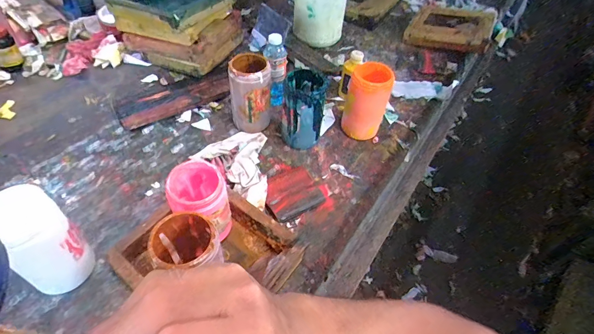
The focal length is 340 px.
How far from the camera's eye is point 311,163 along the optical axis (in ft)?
2.64

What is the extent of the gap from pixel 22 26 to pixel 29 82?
0.21 meters

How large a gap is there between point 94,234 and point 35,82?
1.882ft

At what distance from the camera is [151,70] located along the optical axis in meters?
1.01

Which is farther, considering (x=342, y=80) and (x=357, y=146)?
(x=342, y=80)

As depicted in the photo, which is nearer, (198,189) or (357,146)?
(198,189)

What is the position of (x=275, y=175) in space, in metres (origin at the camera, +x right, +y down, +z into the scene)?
(-0.046, 0.019, 0.745)

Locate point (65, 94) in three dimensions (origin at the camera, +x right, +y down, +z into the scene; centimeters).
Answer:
(-62.2, -19.3, 91.6)

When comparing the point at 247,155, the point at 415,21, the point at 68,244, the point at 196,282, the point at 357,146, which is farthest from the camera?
the point at 415,21

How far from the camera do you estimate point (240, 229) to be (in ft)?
2.19

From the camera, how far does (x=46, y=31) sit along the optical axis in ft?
3.32

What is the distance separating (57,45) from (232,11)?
0.53 m

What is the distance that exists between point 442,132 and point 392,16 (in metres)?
0.63

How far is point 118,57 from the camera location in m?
1.01

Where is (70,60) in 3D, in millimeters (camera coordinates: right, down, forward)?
(-641, -303, 967)

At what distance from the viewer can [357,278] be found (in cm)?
65.9

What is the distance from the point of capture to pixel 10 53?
37.20 inches

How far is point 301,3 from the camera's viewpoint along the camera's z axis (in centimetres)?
107.9

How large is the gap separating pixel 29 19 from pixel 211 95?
0.62 m

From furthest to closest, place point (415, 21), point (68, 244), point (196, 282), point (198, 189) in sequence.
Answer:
point (415, 21) → point (198, 189) → point (68, 244) → point (196, 282)

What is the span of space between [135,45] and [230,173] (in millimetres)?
576

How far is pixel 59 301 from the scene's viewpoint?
1.863 ft

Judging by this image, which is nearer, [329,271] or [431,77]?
[329,271]
